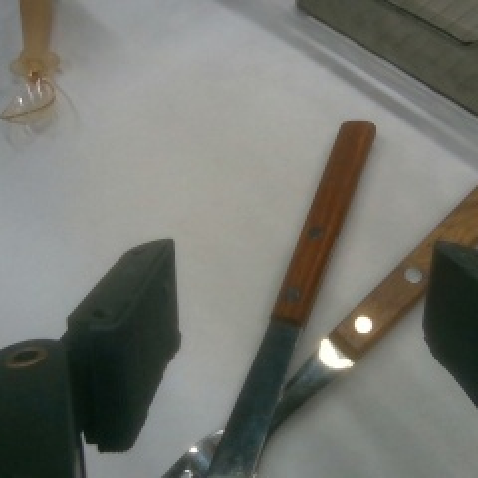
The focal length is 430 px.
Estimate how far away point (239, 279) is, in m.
0.175
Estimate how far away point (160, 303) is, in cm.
8.4
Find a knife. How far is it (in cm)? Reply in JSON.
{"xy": [245, 431], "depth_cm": 14.0}
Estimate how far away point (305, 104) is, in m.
0.216
